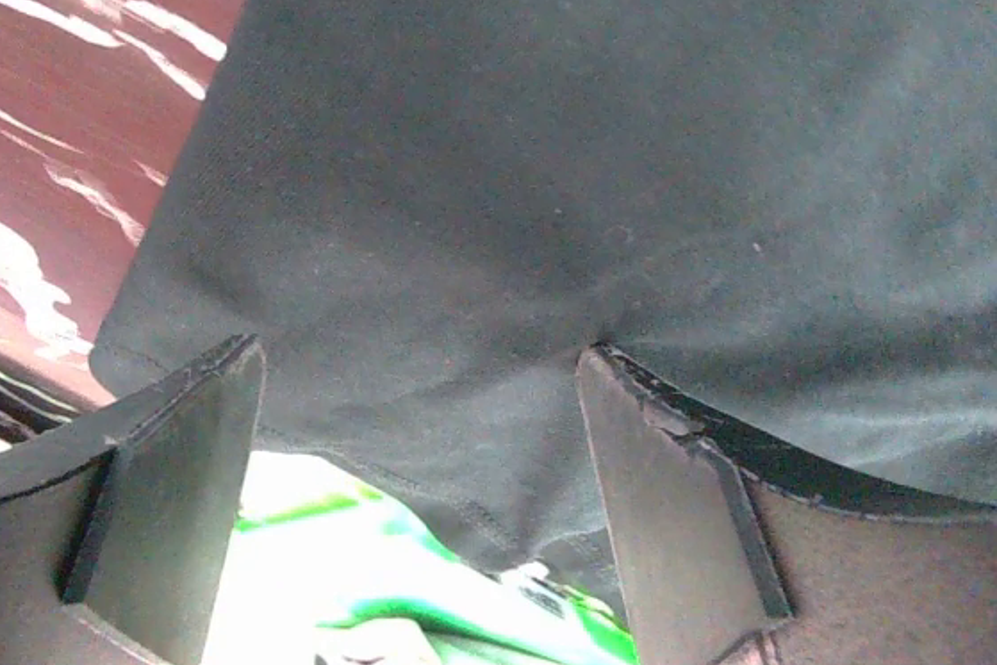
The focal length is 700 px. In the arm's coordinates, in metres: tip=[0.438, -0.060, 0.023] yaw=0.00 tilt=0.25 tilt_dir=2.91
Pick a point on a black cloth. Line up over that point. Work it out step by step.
Black cloth: at (646, 91)
Going straight down, the gripper lands at: (426, 334)
Offset right in the picture: about 0.032 m
Offset up in the picture: about 0.064 m
Picture right, in the arm's axes = (cos(yaw), sin(yaw)) = (cos(0.00), sin(0.00)) = (1.000, 0.000)
Picture up, in the arm's axes = (-sin(yaw), cos(yaw)) = (0.000, 1.000)
Move = offset right * picture right + offset up * picture up = 0.032 * (1.000, 0.000) + 0.064 * (0.000, 1.000) = (0.032, 0.064) m
Target = tip + move = (0.438, -0.060) + (0.032, 0.064) = (0.470, 0.004) m
Length of the move = sqrt(0.032^2 + 0.064^2) = 0.072 m
Already lined up (within 0.02 m)? 0.072 >= 0.02, so no
